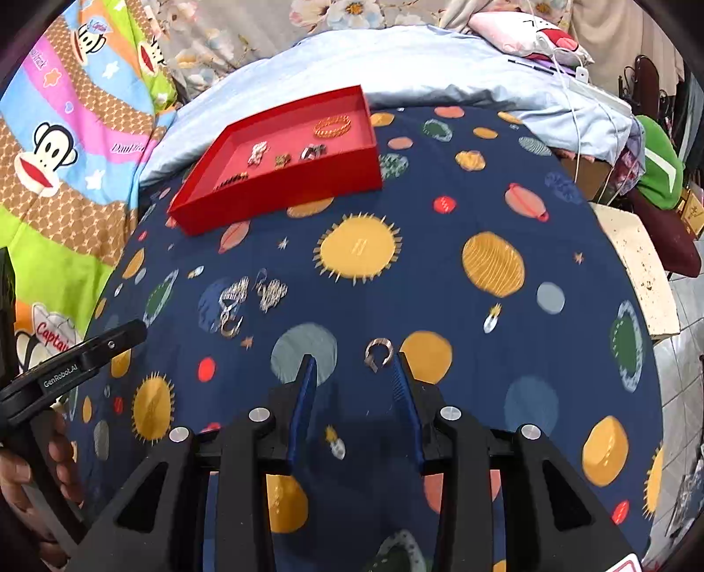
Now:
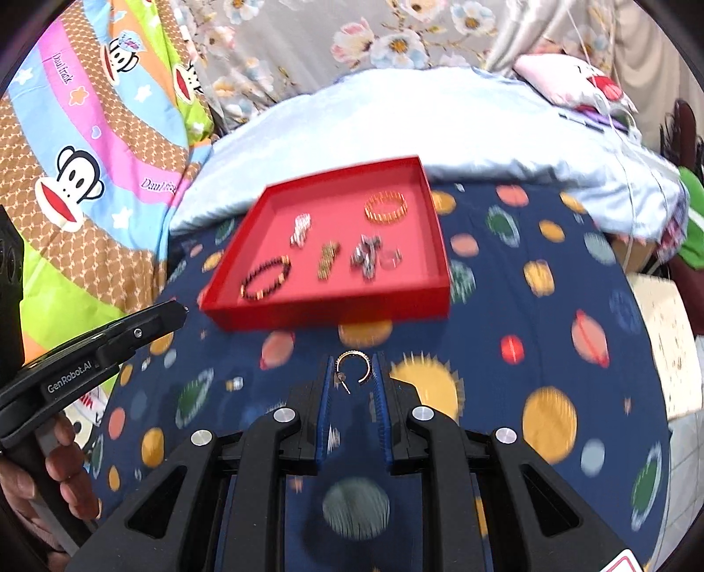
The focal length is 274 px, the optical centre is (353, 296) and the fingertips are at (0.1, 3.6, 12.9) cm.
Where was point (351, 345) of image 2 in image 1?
[297, 217]
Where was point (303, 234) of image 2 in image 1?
[259, 155]
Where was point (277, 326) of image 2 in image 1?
[235, 220]
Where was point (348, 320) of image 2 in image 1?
[296, 203]
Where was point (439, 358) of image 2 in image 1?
[375, 215]
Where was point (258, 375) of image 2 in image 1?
[216, 260]
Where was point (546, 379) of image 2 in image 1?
[482, 227]
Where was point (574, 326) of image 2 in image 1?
[508, 193]
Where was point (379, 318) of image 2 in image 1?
[323, 197]
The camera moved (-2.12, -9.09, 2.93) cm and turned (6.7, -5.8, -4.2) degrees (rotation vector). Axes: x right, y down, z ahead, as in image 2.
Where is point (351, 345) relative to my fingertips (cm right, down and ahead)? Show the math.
Same point in image 1: (297, 217)
Lens distortion: small
With the camera's turn undone = (297, 217) rotated by (-6.7, 5.8, 4.2) degrees = (331, 249)
Shift in y = 249 - 345 = -96 px
Pixels from centre = 249 - 296 = -47 px
Depth = (focal length * move down - pixels from centre * move ahead) / shift = (274 * (-9.09) - (-47) * 2.93) / (-96) = (-2490.66 - (-137.71)) / (-96) = -2352.95 / (-96) = 24.5 cm
Right of the camera = (x - centre x) * depth / focal length = (351 - 353) * 24.5 / 274 = -0.2 cm
Down from the camera = (y - centre y) * depth / focal length = (345 - 296) * 24.5 / 274 = 4.4 cm
From the fingertips = (right, down, depth) - fingertips = (-0.2, 4.4, 24.5) - (0.1, 3.6, 12.9) = (-0.3, 0.8, 11.6) cm
Between the fingers? no
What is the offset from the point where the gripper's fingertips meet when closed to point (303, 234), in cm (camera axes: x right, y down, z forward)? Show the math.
Same point in image 1: (259, 155)
Lens distortion: too large to triangulate
Depth ≈ 34.8 cm
Right of the camera ≈ -6.6 cm
Down from the camera ≈ -8.1 cm
From the fingertips = (right, down, depth) - fingertips = (-6.6, -8.1, 34.8) - (0.1, 3.6, 12.9) = (-6.7, -11.7, 21.9) cm
Between the fingers? no
